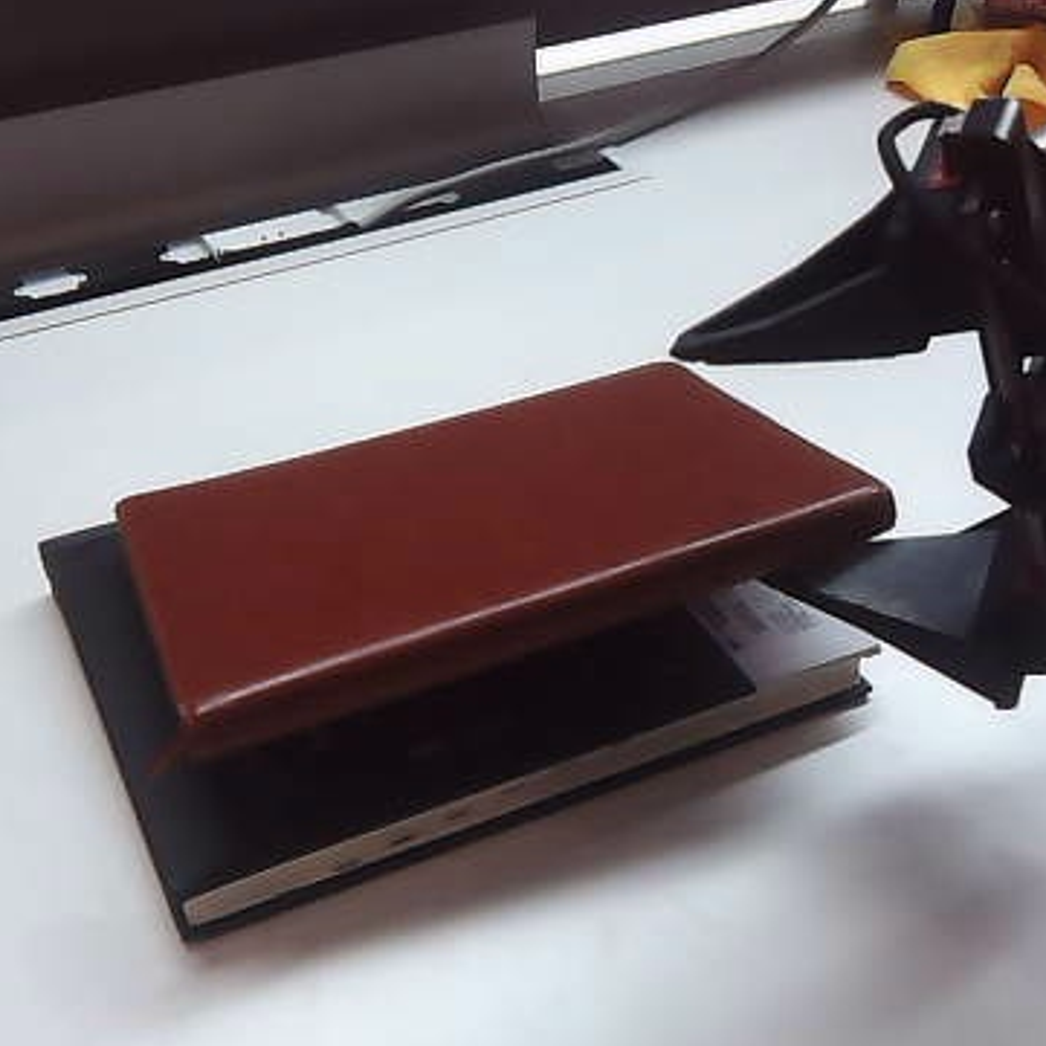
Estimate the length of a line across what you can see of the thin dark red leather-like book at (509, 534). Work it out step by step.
Real size ≈ 23.4 cm
Endpoints: (152, 631), (821, 450)
Apparent size = √((821 - 152)² + (631 - 450)²) = 693 px
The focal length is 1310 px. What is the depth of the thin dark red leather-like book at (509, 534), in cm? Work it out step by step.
Depth = focal length · real size / apparent size = 1310 · 23.4 / 693 = 44.2 cm
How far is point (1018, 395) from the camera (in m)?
0.32
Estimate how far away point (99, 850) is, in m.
0.41
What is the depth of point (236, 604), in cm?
40.5
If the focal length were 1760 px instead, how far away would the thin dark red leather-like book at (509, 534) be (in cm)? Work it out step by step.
Depth = focal length · real size / apparent size = 1760 · 23.4 / 693 = 59.4 cm
